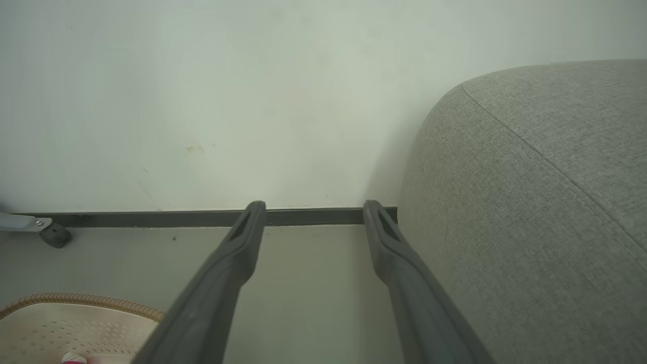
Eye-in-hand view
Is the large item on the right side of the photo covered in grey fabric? Yes, it is.
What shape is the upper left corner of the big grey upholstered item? Rounded
So how far away from us is the pale wall at (252, 101) in this picture? Measure in millimeters. Leave out the unit. 389
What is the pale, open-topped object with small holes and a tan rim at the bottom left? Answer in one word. Basket
